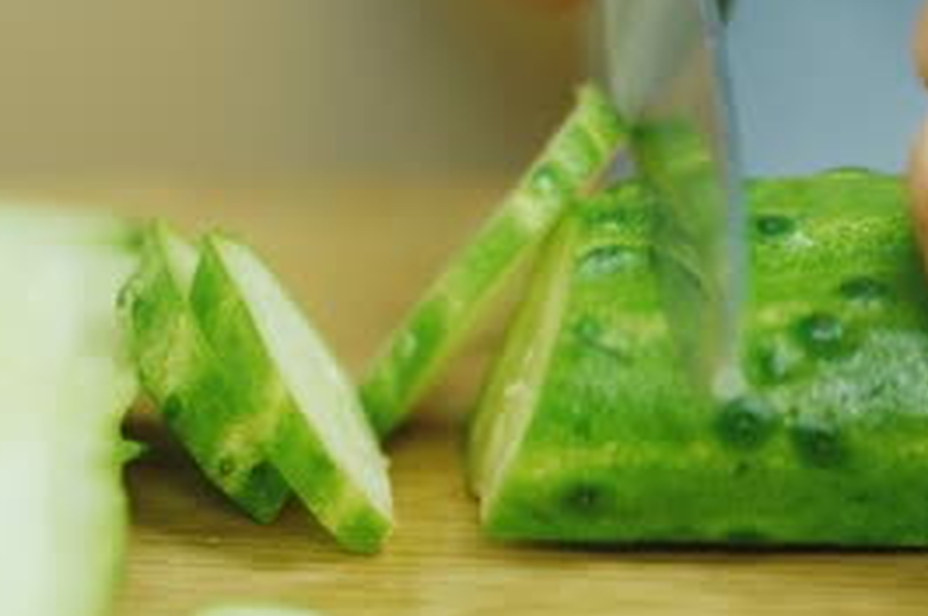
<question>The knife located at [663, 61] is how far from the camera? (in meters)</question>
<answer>About 0.429 meters from the camera.</answer>
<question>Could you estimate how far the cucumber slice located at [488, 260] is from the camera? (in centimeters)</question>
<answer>Close to 41.7 centimeters.</answer>
